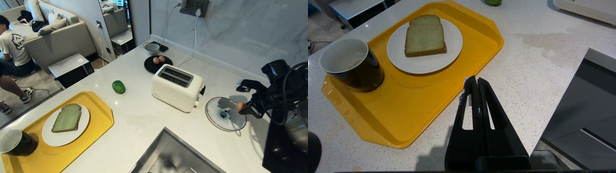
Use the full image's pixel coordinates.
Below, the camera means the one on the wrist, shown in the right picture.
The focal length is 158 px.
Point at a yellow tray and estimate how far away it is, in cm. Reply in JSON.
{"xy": [409, 120], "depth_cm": 33.7}
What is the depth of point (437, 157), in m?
0.302
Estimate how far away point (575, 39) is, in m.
0.454
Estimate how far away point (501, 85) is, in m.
0.380
